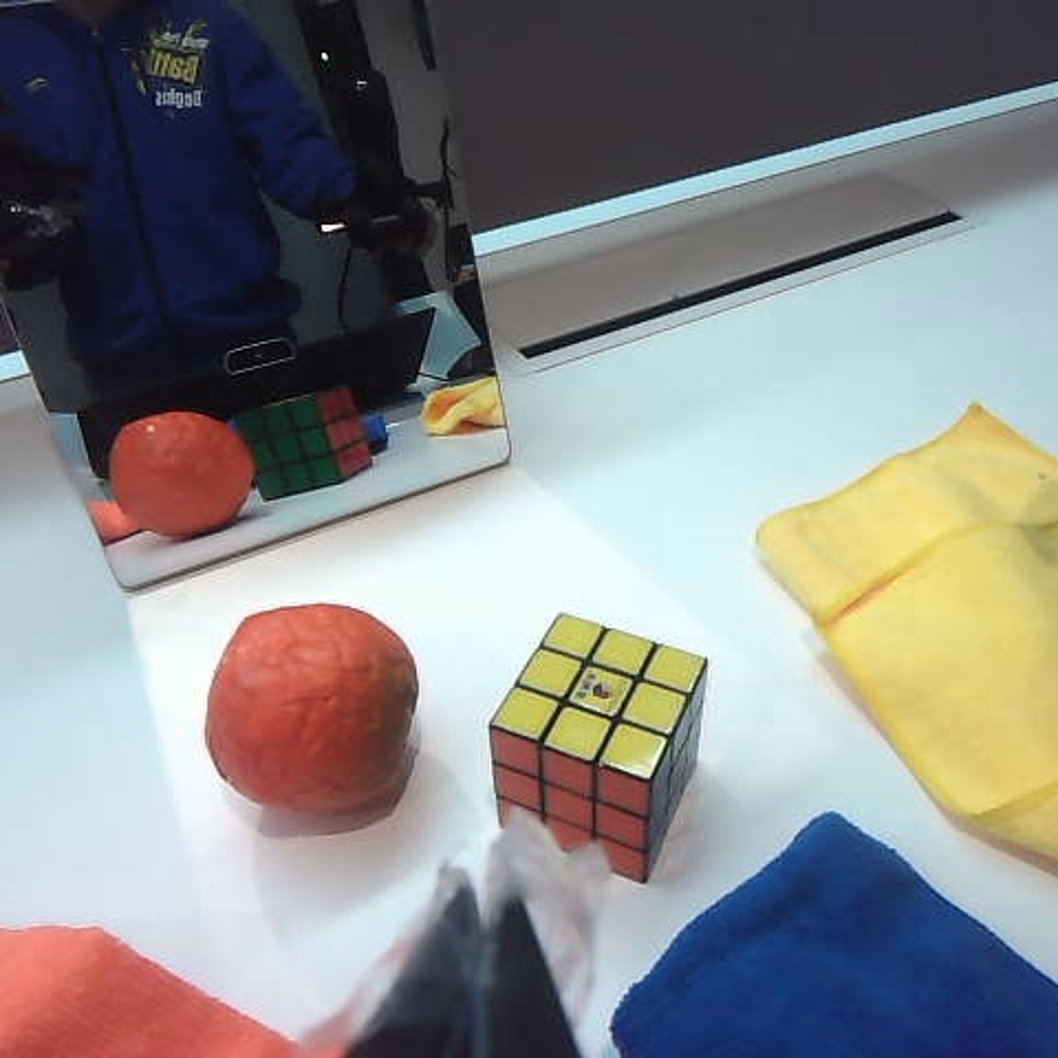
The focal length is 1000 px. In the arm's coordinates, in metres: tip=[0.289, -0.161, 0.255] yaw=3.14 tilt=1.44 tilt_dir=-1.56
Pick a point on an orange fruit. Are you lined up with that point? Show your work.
Orange fruit: at (316, 706)
Where the gripper would land, going straight down: below the image
Error right in the image ~ -0.085 m
Error up in the image ~ 0.168 m
Image right, in the arm's axes = (cos(yaw), sin(yaw)) = (cos(3.14), sin(3.14)) = (-1.000, 0.002)
Image up, in the arm's axes = (-sin(yaw), cos(yaw)) = (-0.002, -1.000)
Move = error right * image right + error up * image up = -0.085 * (-1.000, 0.002) + 0.168 * (-0.002, -1.000) = (0.085, -0.168) m
New position = tip + move = (0.289, -0.161) + (0.085, -0.168) = (0.374, -0.329) m
Distance to move = sqrt(0.085**2 + (-0.168)**2) = 0.188 m
Lined up (within 0.02 m)? 0.188 >= 0.02, so no
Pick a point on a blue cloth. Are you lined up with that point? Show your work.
Blue cloth: at (891, 948)
Where the gripper would land, going straight down: below the image
Error right in the image ~ 0.090 m
Error up in the image ~ 0.115 m
Image right, in the arm's axes = (cos(yaw), sin(yaw)) = (cos(3.14), sin(3.14)) = (-1.000, 0.002)
Image up, in the arm's axes = (-sin(yaw), cos(yaw)) = (-0.002, -1.000)
Move = error right * image right + error up * image up = 0.090 * (-1.000, 0.002) + 0.115 * (-0.002, -1.000) = (-0.090, -0.115) m
New position = tip + move = (0.289, -0.161) + (-0.090, -0.115) = (0.199, -0.276) m
Distance to move = sqrt((-0.090)**2 + (-0.115)**2) = 0.146 m
Lined up (within 0.02 m)? 0.146 >= 0.02, so no
